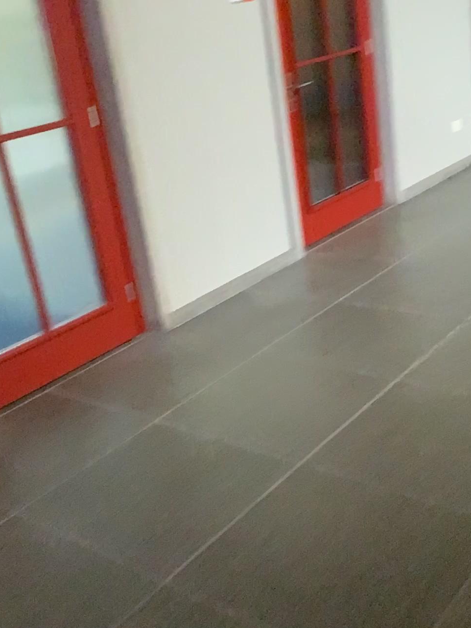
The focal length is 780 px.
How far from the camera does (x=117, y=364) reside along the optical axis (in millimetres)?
3670

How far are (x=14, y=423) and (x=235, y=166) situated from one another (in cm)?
196

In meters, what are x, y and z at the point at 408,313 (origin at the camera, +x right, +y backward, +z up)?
(0.82, -3.75, 0.00)

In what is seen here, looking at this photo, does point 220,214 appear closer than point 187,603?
No

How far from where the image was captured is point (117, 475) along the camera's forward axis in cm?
274

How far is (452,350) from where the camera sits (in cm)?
330

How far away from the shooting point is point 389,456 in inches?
103

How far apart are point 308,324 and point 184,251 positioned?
0.81 metres

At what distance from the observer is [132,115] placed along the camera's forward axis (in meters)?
3.74

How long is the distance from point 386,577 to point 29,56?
8.91 ft

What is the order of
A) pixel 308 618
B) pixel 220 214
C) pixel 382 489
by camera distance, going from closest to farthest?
pixel 308 618
pixel 382 489
pixel 220 214

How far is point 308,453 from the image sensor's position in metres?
2.71

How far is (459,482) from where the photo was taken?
242cm

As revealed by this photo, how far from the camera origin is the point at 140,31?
3.70m

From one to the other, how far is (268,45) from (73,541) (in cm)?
314

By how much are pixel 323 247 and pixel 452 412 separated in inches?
88.6

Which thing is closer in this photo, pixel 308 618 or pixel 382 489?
pixel 308 618

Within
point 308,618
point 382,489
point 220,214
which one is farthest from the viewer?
point 220,214

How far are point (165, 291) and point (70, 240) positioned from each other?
1.99 ft

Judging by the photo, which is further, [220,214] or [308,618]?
[220,214]

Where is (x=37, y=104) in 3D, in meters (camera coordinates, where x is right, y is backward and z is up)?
(-0.94, -3.65, 0.99)

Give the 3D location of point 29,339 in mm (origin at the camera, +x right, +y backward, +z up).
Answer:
(-921, -3456, -113)

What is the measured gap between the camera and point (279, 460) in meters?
2.69
